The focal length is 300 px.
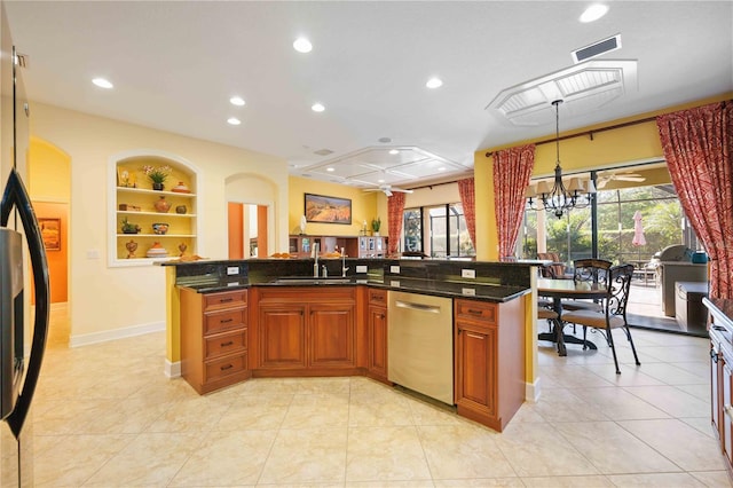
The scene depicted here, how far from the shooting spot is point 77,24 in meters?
2.36

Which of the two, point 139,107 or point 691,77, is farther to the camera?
point 139,107

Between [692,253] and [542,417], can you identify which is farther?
[692,253]

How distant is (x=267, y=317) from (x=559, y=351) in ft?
10.6

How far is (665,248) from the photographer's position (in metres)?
4.94

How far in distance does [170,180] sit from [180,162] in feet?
1.23

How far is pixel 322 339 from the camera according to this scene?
2.83 metres

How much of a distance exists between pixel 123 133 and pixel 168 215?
1282 mm

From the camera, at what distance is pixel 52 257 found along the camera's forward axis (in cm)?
606

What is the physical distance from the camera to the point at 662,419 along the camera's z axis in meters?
2.15

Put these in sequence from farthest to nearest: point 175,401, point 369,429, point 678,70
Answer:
point 678,70, point 175,401, point 369,429

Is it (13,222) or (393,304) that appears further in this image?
(393,304)

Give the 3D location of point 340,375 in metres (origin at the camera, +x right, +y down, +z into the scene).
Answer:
(-0.25, 1.27, 2.89)

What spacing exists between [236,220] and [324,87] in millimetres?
4547

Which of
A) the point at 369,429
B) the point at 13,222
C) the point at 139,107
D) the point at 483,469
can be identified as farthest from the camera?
the point at 139,107

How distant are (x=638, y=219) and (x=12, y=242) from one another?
24.5 ft

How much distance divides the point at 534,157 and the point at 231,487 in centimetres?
574

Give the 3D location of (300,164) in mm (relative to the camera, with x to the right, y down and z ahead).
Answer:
(-1451, -1754, 6598)

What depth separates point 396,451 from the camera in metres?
1.85

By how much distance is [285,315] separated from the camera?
2.82 metres

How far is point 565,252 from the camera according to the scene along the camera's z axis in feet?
19.3

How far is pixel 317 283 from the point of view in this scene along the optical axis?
2.86 meters

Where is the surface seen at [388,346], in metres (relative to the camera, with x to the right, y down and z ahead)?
(0.20, 0.90, 2.62)
